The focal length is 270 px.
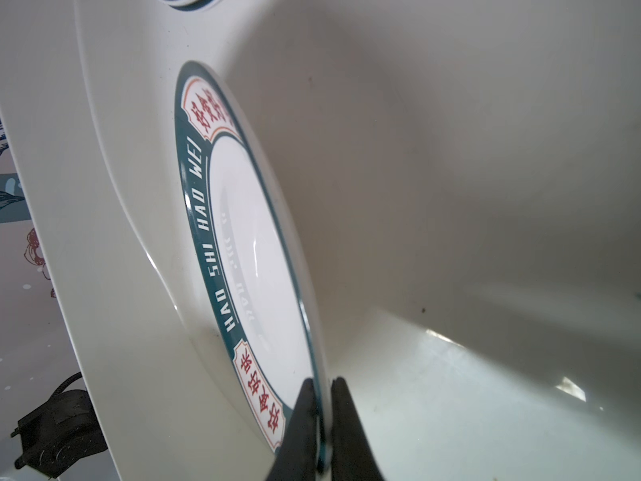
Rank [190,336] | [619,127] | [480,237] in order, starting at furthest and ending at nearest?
[190,336], [480,237], [619,127]

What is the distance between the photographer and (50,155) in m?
0.17

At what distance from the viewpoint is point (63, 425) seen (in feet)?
1.21

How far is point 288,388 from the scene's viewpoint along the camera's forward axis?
0.15 m

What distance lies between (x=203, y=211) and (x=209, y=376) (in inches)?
5.48

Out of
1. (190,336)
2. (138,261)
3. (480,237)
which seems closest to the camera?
(480,237)

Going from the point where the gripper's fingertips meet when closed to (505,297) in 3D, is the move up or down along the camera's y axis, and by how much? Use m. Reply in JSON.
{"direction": "up", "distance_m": 0.033}

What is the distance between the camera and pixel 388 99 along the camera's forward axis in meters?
0.09

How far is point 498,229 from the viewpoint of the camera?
0.253 ft

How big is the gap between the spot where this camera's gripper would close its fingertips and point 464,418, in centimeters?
5.5

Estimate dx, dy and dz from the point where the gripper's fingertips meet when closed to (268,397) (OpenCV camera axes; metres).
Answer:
(-0.033, 0.042, 0.075)

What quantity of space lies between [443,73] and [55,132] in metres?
0.22

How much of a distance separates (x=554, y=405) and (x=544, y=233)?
1.96 inches

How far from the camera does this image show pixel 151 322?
0.745 feet

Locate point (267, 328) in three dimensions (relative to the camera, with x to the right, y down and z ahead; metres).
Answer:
(-0.033, 0.051, 0.168)

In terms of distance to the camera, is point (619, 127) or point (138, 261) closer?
point (619, 127)

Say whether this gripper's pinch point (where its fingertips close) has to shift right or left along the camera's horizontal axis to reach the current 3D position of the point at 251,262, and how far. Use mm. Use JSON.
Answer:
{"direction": "left", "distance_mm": 42}

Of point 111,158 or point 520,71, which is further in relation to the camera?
point 111,158

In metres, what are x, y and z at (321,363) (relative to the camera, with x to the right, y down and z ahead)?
(0.000, 0.031, 0.073)

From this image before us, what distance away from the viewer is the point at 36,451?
13.60 inches

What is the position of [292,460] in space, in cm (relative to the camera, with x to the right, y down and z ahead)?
(-0.6, 4.7, 6.2)

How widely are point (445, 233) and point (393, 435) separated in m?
0.10

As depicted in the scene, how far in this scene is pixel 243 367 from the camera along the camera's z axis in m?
0.19

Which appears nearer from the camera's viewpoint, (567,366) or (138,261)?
(567,366)

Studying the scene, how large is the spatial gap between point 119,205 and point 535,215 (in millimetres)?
243

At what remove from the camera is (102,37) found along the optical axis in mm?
171
